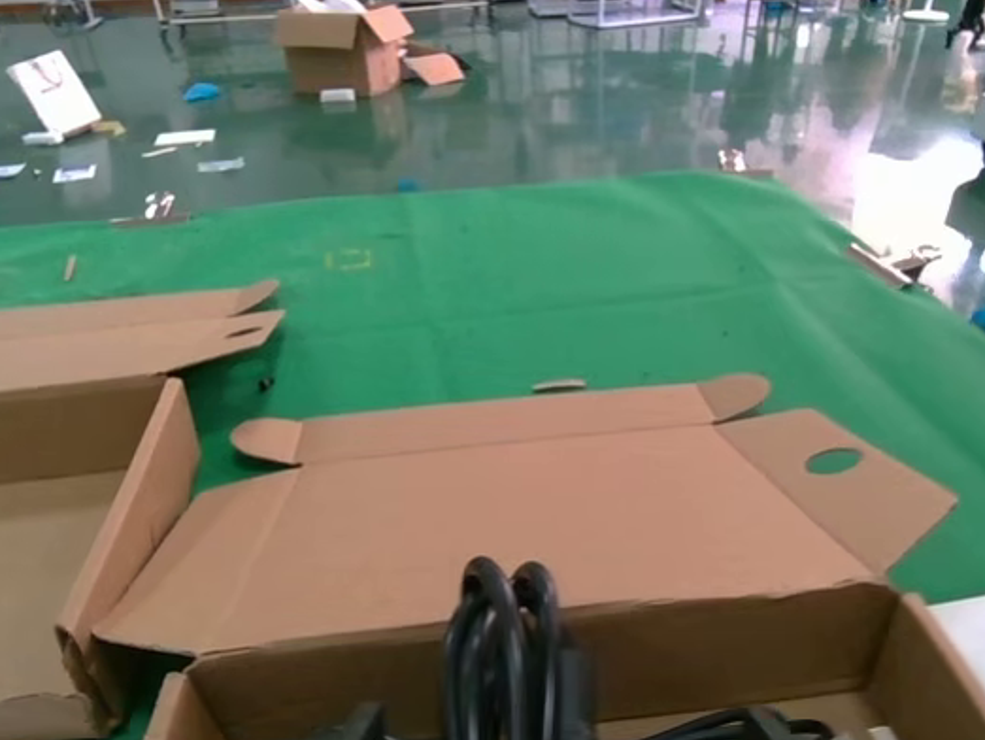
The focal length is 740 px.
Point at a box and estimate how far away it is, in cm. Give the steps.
Pixel: (336, 50)
Opposite edges: (286, 54), (399, 50)
Size in the image = sqrt((399 - 286)^2 + (54 - 50)^2) = 113 px
Real size: about 58.6 cm
Depth = focal length * real size / size in the image = 740 * 58.6 / 113 = 383.8 cm
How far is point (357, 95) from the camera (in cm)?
386.4
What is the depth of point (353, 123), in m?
3.556
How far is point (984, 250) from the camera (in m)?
2.381
